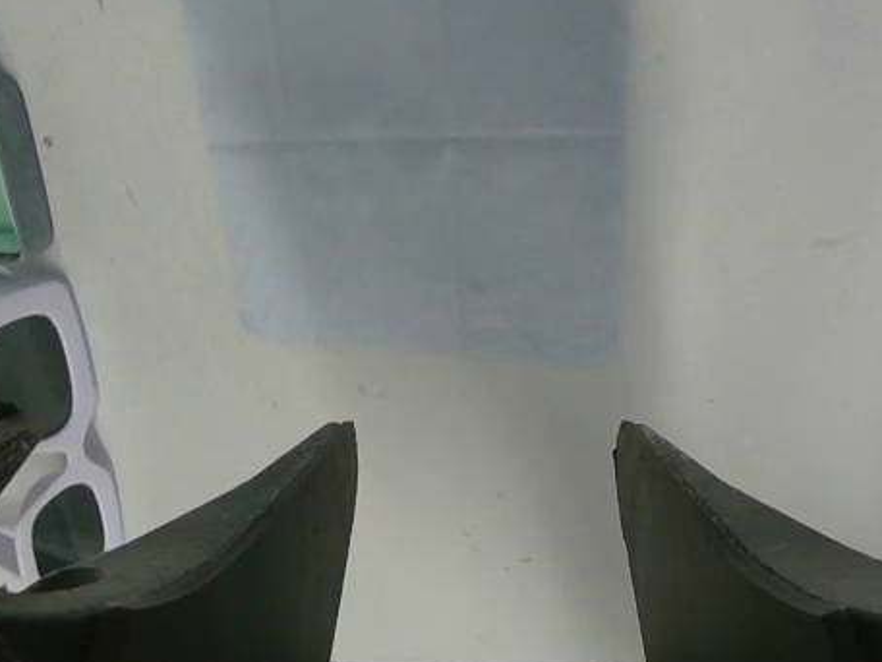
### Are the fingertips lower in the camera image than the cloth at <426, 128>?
Yes.

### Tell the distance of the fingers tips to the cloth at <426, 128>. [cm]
Roughly 12.3 centimeters.

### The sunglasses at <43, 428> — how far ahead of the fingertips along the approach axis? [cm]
About 8.4 centimeters along the axis.

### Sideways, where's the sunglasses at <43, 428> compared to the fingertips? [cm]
Should be 17.6 centimeters to the left.

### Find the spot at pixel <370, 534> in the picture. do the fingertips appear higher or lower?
In the picture, the fingertips appear higher than the spot at pixel <370, 534>.

